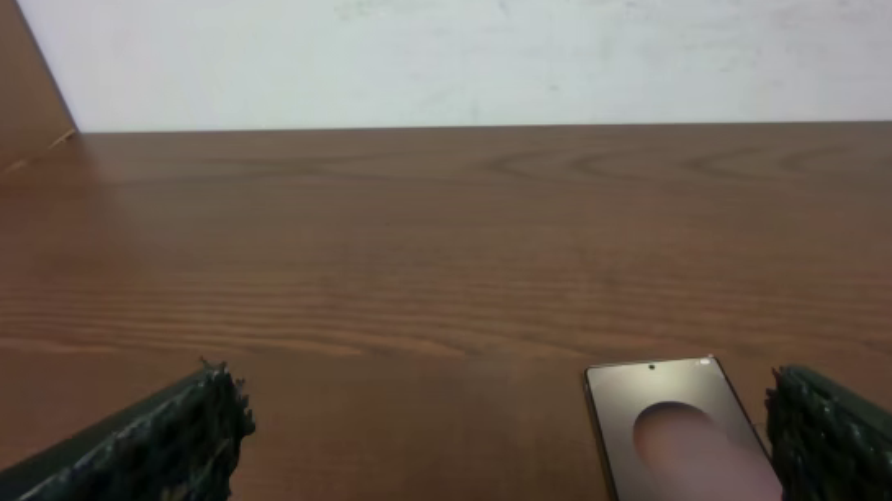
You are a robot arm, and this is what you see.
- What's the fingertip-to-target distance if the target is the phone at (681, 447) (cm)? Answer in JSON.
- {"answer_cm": 21.2}
